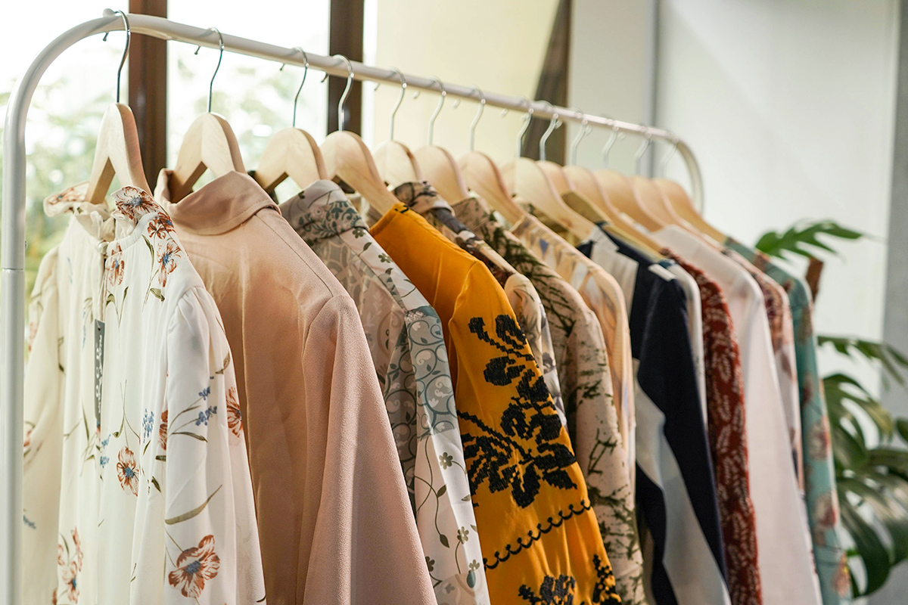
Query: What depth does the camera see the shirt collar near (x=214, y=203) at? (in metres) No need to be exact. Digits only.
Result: 1.18
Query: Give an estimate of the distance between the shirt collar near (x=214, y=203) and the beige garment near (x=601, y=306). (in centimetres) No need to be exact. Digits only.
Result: 50
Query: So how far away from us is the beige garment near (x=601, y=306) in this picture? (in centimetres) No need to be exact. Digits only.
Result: 140
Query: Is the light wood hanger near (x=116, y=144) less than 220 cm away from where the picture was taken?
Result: Yes
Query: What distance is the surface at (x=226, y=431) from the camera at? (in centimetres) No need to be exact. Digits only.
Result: 103
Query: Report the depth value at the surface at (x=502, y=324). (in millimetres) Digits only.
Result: 1220
